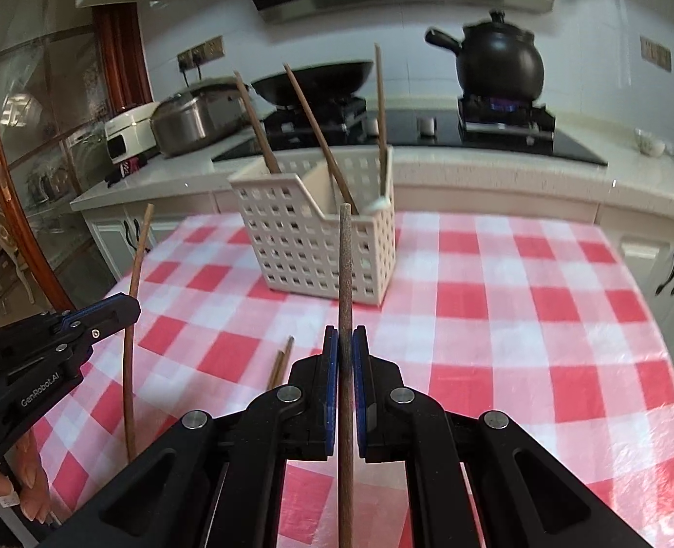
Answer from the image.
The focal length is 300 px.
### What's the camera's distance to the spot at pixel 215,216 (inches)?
Approximately 23.1 in.

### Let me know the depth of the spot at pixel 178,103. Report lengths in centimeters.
Approximately 68.5 cm.

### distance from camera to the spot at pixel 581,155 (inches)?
Roughly 14.5 in.

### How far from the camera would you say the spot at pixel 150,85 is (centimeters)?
Roughly 101.8 cm from the viewpoint.

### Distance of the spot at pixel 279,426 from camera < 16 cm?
yes

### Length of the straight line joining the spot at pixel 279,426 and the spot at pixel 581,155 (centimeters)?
It comes to 58.7 cm.

